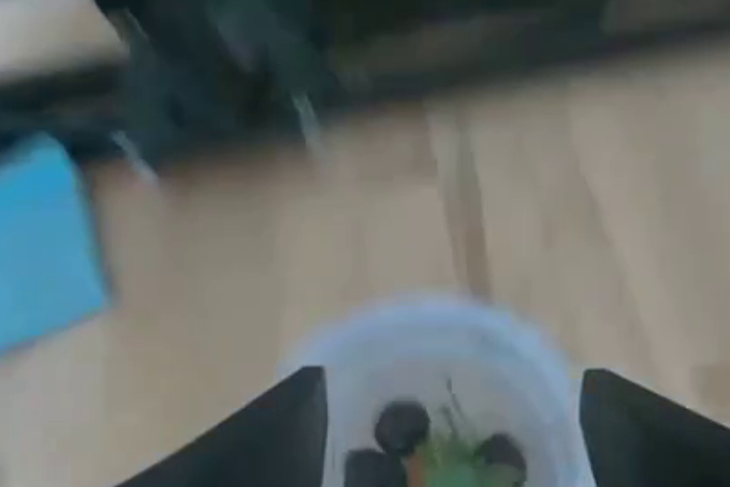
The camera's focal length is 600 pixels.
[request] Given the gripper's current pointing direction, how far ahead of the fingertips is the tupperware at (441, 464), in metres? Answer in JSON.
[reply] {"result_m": 0.108}
